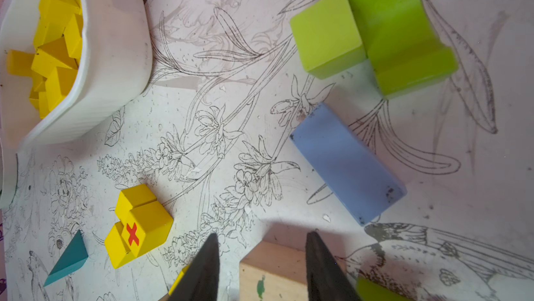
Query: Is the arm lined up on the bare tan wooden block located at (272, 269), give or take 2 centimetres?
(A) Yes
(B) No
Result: B
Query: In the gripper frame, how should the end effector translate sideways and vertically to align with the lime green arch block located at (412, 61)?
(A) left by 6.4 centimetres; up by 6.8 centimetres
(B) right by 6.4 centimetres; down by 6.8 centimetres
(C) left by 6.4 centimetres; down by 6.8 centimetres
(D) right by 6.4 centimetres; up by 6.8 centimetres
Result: D
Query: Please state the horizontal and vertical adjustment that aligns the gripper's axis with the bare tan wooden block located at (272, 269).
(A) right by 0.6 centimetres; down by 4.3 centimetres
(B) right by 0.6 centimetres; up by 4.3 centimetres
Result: A
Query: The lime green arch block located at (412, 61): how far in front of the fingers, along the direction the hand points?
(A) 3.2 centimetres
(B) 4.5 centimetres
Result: A
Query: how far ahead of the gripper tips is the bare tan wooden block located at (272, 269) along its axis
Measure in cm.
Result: 1.7 centimetres
